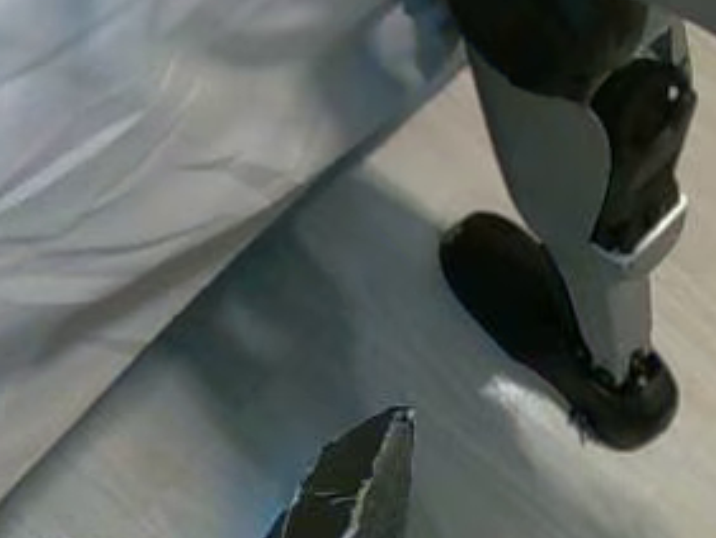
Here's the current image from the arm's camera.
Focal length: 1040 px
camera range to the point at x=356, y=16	34 cm.
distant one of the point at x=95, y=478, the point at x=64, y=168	The point at x=95, y=478.
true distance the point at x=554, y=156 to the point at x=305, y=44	16 cm.
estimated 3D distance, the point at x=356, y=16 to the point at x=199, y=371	34 cm.
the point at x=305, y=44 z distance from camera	33 cm.
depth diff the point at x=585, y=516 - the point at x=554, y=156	20 cm.
